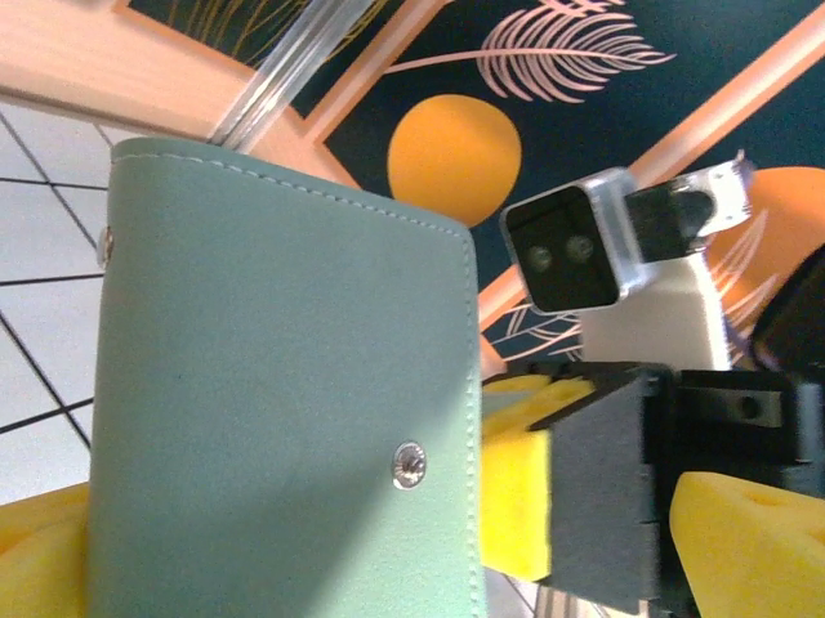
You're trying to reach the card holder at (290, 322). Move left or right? left
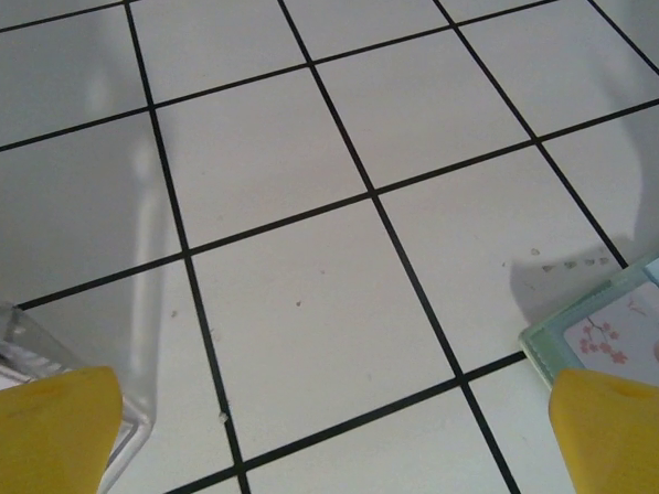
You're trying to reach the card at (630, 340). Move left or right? right
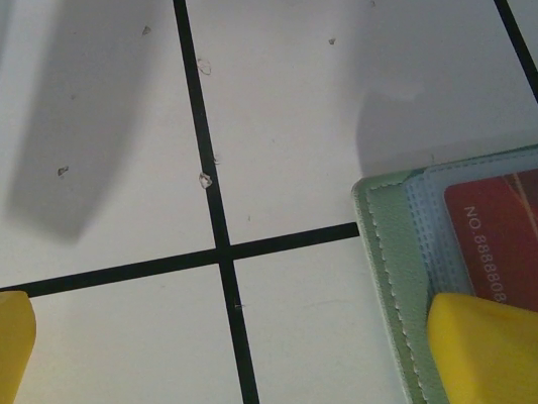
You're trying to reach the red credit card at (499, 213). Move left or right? right
